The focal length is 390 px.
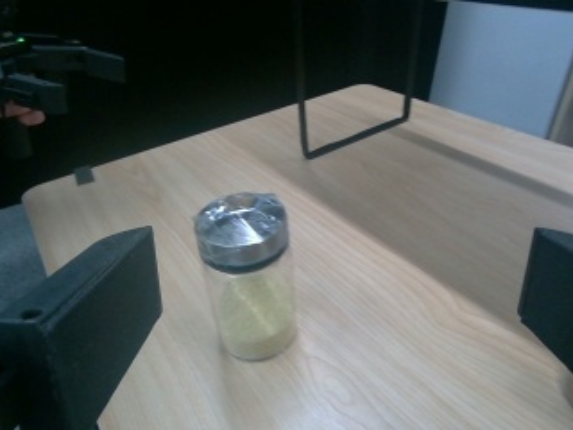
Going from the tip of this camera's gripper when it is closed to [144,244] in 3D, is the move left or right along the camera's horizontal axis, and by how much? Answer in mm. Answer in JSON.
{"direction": "left", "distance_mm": 45}

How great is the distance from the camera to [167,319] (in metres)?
0.34

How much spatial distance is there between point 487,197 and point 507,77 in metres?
1.37

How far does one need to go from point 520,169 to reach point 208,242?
43.6 centimetres

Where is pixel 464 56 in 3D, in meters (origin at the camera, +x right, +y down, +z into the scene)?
(0.760, -0.676, 1.625)

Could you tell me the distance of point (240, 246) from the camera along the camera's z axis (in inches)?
9.97

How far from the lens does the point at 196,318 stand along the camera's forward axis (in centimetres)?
33.7

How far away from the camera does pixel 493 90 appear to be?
158.8cm

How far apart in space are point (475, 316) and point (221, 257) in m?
0.21

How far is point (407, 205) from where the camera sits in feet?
1.47

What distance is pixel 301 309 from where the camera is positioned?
0.33 metres

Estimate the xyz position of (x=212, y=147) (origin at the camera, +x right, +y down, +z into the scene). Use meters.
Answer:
(-0.119, -0.108, 0.634)

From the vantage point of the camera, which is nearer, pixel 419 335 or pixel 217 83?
pixel 419 335

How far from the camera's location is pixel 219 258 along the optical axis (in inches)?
10.12

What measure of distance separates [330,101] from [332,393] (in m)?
0.63

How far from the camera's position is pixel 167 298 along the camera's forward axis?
1.188 feet

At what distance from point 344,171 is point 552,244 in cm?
45.9

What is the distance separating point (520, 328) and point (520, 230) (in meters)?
0.14

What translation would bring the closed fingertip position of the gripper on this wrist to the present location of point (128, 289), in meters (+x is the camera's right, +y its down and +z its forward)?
(-0.046, 0.008, -0.031)

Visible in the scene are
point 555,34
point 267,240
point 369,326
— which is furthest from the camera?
point 555,34

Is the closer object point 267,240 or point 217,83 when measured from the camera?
point 267,240

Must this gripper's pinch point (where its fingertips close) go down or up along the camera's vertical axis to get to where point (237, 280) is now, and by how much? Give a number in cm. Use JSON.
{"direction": "down", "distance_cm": 3.7}

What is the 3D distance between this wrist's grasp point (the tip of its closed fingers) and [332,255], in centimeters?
28.1

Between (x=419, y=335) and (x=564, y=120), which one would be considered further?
(x=564, y=120)

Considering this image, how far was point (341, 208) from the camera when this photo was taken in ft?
1.50

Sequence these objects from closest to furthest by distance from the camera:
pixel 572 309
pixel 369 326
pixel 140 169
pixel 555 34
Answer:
pixel 572 309, pixel 369 326, pixel 140 169, pixel 555 34

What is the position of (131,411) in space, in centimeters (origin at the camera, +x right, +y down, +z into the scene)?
(-10.7, 13.5, 27.2)
